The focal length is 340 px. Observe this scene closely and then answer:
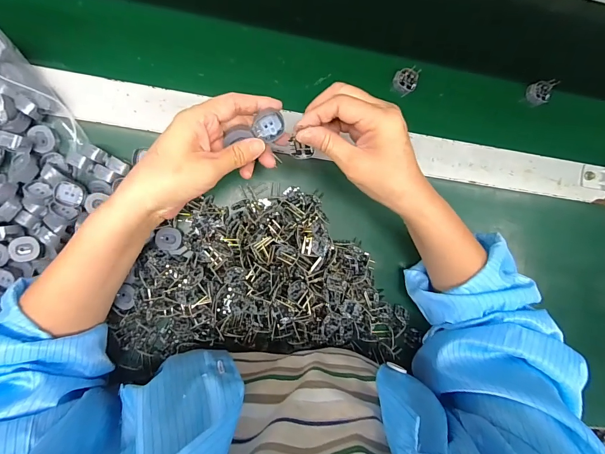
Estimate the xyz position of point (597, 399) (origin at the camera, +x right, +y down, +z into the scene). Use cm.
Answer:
(43.3, 25.3, 52.8)

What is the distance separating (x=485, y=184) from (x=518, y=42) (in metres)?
0.433

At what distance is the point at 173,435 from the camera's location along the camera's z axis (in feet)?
0.780

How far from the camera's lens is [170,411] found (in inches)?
10.05

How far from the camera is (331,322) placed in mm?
395

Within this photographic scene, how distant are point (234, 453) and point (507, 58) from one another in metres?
0.825

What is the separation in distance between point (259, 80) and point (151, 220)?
0.223 metres

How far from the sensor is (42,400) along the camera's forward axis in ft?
0.863

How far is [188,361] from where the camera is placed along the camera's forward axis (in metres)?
0.315

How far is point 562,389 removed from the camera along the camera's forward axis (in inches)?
12.33

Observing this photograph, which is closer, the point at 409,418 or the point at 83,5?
the point at 409,418

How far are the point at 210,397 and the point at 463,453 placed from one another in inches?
7.40

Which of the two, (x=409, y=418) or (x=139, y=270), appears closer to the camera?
(x=409, y=418)

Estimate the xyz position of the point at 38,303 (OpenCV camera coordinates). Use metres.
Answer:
(-0.224, 0.065, 0.284)

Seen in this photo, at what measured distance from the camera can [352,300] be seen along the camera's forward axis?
1.301 ft

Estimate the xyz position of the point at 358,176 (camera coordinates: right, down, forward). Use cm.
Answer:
(4.7, -4.3, 29.5)

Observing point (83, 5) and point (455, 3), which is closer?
point (83, 5)

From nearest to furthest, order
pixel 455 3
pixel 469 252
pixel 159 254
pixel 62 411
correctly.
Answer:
pixel 62 411 < pixel 469 252 < pixel 159 254 < pixel 455 3

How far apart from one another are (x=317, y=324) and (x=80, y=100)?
35.8cm

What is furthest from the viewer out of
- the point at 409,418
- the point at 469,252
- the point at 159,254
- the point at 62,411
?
the point at 159,254

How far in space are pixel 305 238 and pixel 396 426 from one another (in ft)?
0.663

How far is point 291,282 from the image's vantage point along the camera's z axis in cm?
39.1

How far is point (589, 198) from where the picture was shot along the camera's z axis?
462 mm
